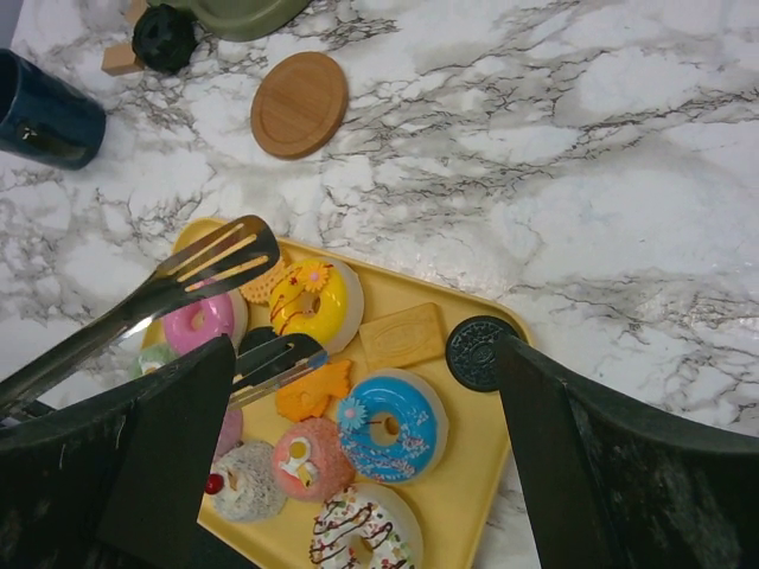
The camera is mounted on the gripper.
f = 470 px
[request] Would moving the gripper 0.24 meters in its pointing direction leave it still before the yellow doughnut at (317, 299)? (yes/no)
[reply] No.
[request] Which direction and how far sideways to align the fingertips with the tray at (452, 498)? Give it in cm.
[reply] 4.9 centimeters right.
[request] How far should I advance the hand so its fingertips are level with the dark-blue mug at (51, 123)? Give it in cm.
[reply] 31.6 centimeters.
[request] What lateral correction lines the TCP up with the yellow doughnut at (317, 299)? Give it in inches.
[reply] 1.5 inches left.
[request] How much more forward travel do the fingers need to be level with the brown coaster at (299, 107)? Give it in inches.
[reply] 10.6 inches.
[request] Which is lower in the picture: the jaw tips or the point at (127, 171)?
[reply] The jaw tips.
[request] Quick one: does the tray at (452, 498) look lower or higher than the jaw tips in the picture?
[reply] Lower.
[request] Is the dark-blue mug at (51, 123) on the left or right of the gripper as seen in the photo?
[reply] Left.
